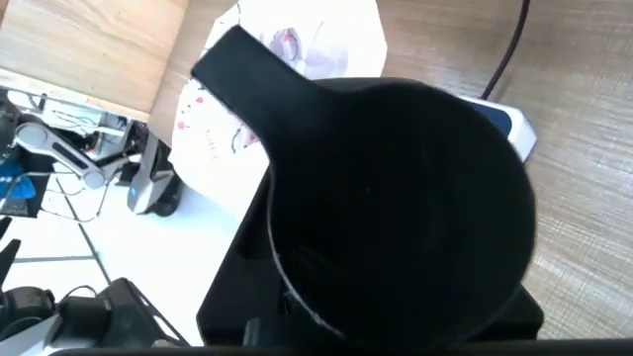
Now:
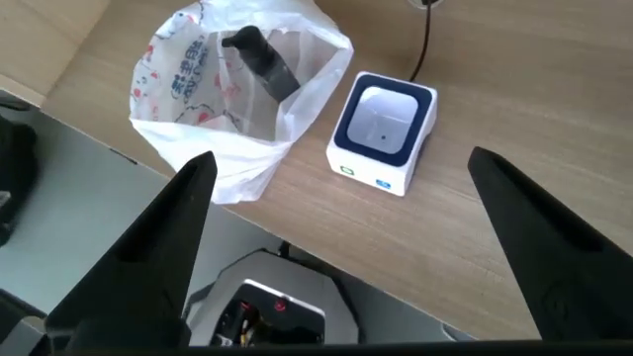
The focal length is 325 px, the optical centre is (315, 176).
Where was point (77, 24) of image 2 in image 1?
[161, 41]
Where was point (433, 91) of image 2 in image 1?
[513, 110]
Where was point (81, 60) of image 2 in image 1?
[168, 75]
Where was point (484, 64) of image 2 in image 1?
out of view
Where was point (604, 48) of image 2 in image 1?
out of view
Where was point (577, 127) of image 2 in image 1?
out of view
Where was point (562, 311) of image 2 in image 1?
on the gripper
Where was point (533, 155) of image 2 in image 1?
out of view
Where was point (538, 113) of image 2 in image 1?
out of view
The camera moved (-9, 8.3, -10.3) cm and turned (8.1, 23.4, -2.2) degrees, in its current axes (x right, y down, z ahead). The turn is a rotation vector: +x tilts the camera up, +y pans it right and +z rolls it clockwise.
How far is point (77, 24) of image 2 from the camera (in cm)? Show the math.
Same point in image 1: (161, 41)
Lens distortion: small
With the camera's turn undone = (161, 41) rotated by (-8.1, -23.4, 2.2) degrees = (-30, 46)
Parallax in x = -30 - 77 = -107 px
Pixels from centre = -30 - 315 = -345 px
Depth = (focal length * move right - pixels from centre * move ahead) / parallax = (325 * (-9) - (-345) * (-10.3)) / (-107) = (-2925 - 3553.5) / (-107) = -6478.5 / (-107) = 60.5 cm
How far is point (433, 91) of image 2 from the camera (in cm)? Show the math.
Same point in image 1: (513, 110)
Lens distortion: small
With the camera's turn undone = (513, 110) rotated by (-8.1, -23.4, 2.2) degrees = (360, 167)
Parallax in y = 167 - 91 = 76 px
Pixels from centre = 167 - 176 = -9 px
Depth = (focal length * move down - pixels from centre * move ahead) / parallax = (325 * 8.3 - (-9) * (-10.3)) / 76 = (2697.5 - 92.7) / 76 = 2604.8 / 76 = 34.3 cm
